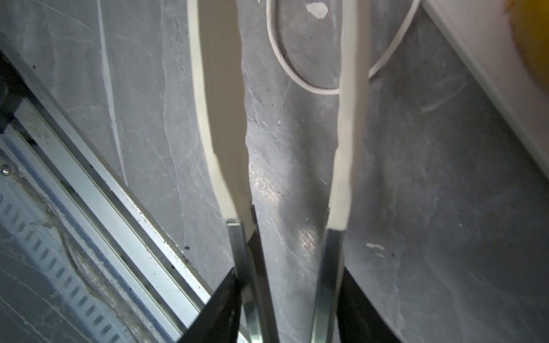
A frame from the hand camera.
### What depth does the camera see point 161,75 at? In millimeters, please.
The depth is 143 mm.

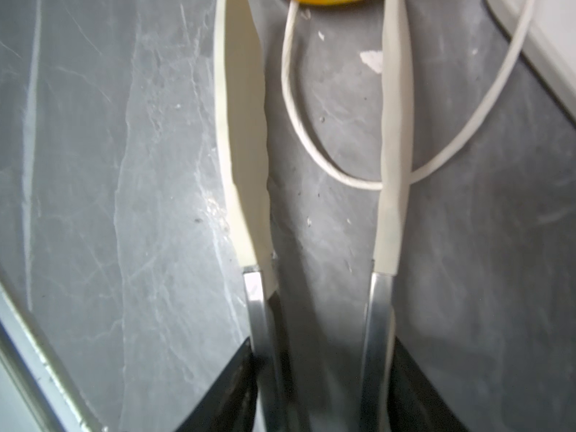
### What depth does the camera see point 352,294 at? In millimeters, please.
The depth is 98 mm.

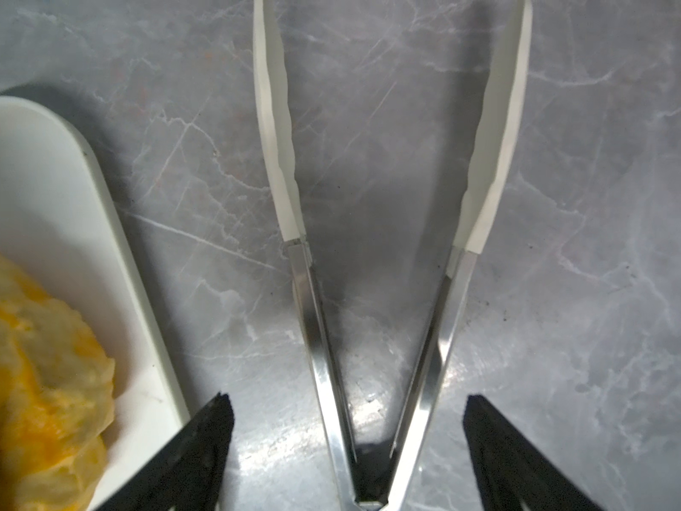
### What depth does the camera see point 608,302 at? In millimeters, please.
The depth is 133 mm.

